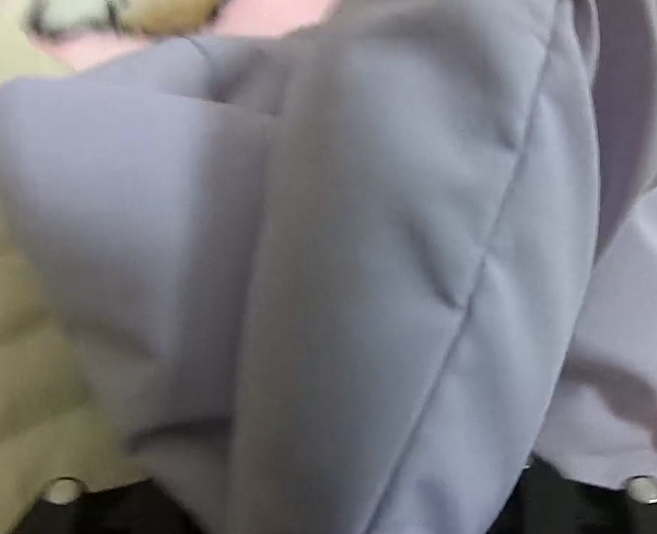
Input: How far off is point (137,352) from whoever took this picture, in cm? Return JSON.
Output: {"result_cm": 7.1}
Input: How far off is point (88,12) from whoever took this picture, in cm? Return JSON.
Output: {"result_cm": 13.8}
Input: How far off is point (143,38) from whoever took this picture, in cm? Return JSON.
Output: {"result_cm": 14.7}
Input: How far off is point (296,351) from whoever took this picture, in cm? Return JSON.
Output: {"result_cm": 5.9}
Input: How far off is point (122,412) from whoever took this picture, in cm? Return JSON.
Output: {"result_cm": 7.3}
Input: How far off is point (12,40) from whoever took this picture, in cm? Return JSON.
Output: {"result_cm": 10.3}
